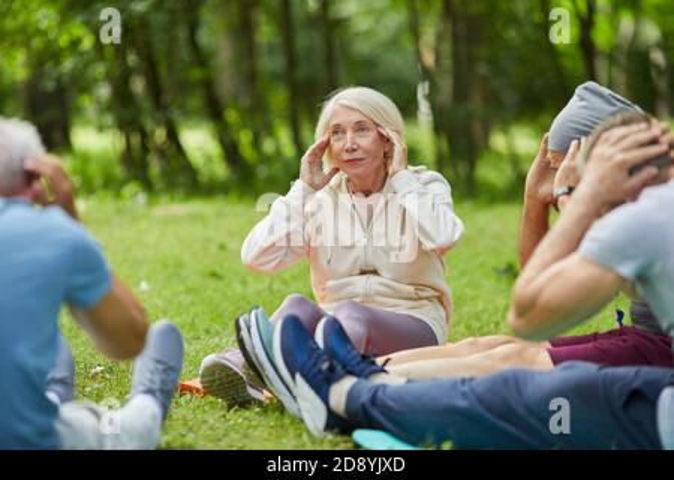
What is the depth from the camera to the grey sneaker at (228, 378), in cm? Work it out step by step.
Opposite edges: (201, 388), (263, 388)
Real span across the view ≈ 22.7 cm
Apparent span = 263 − 201 = 62 px
Focal length ≈ 1310 px
Depth = focal length × real span ÷ apparent span = 1310 × 22.7 ÷ 62 = 479.6 cm
